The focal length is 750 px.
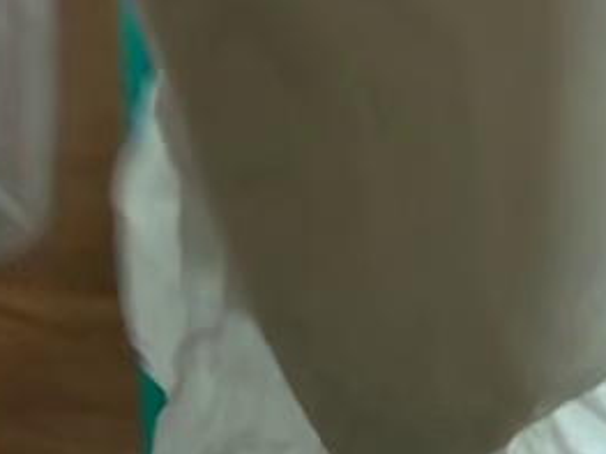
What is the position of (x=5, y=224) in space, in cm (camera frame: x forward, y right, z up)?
(26.4, -9.7, 0.0)

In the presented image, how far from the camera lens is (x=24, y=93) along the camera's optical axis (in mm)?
253

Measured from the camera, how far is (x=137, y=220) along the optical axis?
24.3cm

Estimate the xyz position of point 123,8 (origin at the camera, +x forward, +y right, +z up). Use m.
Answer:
(0.250, -0.055, 0.069)

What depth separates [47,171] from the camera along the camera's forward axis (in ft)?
0.848

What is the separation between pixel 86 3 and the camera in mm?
251

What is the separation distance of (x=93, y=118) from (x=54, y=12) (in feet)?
0.112

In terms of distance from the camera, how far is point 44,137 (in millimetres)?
256

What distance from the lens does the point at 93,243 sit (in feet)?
0.871

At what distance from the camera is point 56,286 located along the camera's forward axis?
270mm

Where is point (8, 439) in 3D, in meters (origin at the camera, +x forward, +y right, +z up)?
(0.283, -0.104, -0.077)

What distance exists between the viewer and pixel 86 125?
258mm

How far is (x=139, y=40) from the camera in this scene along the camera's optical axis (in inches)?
9.89
